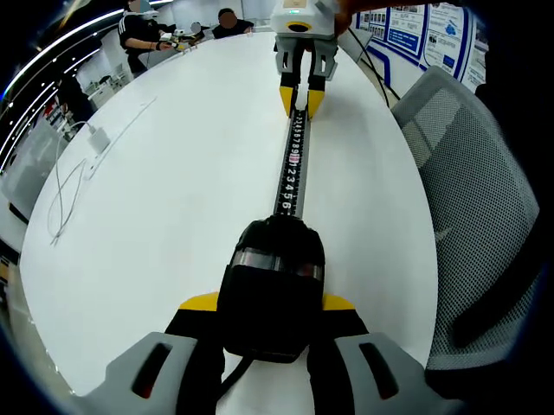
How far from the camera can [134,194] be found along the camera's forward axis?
19.7 cm

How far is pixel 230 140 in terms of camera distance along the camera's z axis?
23.1cm

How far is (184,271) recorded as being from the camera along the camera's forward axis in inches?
5.92

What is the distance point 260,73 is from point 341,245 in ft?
1.431

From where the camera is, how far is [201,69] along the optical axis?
441 millimetres

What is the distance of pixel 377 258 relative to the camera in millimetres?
148

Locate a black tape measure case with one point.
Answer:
(273,284)

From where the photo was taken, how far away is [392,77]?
1750 millimetres

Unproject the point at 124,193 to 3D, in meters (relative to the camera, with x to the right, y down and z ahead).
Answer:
(-0.216, -0.027, 0.200)

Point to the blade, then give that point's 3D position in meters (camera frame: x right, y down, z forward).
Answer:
(293, 164), at (0.022, -0.052, 0.195)

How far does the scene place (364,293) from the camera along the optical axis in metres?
0.134

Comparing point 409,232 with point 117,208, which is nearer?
point 409,232

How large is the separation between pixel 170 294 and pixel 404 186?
28.8cm

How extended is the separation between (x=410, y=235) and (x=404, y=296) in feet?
0.220

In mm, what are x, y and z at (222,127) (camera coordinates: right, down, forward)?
(-75, -127, 247)

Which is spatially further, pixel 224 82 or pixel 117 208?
pixel 224 82

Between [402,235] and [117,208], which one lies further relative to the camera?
[117,208]

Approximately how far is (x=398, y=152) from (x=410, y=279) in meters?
0.182

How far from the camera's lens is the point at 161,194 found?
0.194 m
